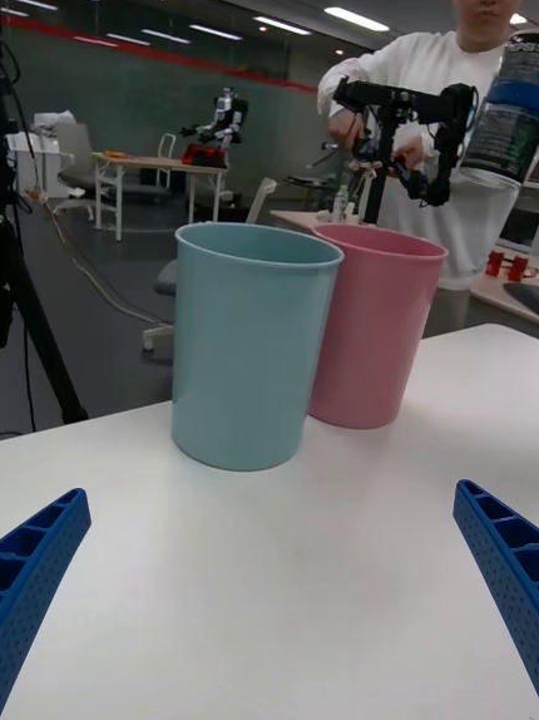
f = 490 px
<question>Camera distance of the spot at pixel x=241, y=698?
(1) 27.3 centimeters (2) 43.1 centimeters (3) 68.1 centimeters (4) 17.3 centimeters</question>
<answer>1</answer>
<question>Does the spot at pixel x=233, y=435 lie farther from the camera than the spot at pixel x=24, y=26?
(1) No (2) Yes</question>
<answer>1</answer>
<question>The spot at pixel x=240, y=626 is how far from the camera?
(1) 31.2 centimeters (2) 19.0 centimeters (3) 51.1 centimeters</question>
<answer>1</answer>
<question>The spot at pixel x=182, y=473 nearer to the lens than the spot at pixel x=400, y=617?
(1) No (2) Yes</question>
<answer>1</answer>
